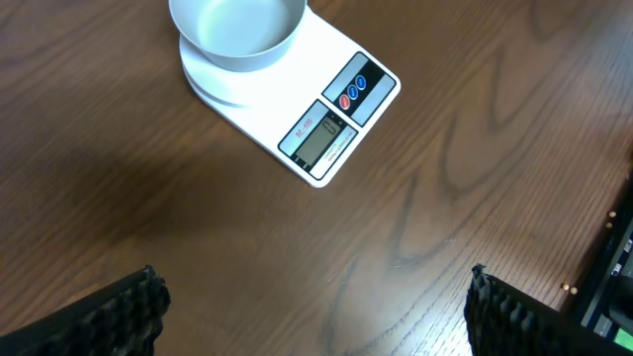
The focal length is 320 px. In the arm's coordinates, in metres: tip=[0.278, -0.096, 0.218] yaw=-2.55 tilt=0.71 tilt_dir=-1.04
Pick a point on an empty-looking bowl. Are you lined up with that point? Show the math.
Empty-looking bowl: pixel (237, 36)
Where the gripper would land if lowered vertically: (306, 270)
Error right in the picture ≈ -0.074 m
Error up in the picture ≈ 0.228 m
Picture right, in the arm's axes = (cos(yaw), sin(yaw)) = (cos(-2.55), sin(-2.55)) = (-0.830, -0.558)
Picture up, in the arm's axes = (-sin(yaw), cos(yaw)) = (0.558, -0.830)
Move = error right × picture right + error up × picture up = -0.074 × (-0.830, -0.558) + 0.228 × (0.558, -0.830) = (0.189, -0.148) m
New position = tip + move = (0.278, -0.096) + (0.189, -0.148) = (0.467, -0.244) m
Distance to move = √(0.189² + (-0.148)²) = 0.240 m
Lined up (within 0.02 m)? 0.240 ≥ 0.02, so no
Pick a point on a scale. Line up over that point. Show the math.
Scale: pixel (326, 125)
Where the gripper would land if lowered vertically: (306, 270)
Error right in the picture ≈ 0.018 m
Error up in the picture ≈ 0.145 m
Picture right, in the arm's axes = (cos(yaw), sin(yaw)) = (cos(-2.55), sin(-2.55)) = (-0.830, -0.558)
Picture up, in the arm's axes = (-sin(yaw), cos(yaw)) = (0.558, -0.830)
Move = error right × picture right + error up × picture up = 0.018 × (-0.830, -0.558) + 0.145 × (0.558, -0.830) = (0.066, -0.130) m
New position = tip + move = (0.278, -0.096) + (0.066, -0.130) = (0.344, -0.226) m
Distance to move = √(0.066² + (-0.130)²) = 0.146 m
Lined up to begin with (within 0.02 m)? 0.146 ≥ 0.02, so no
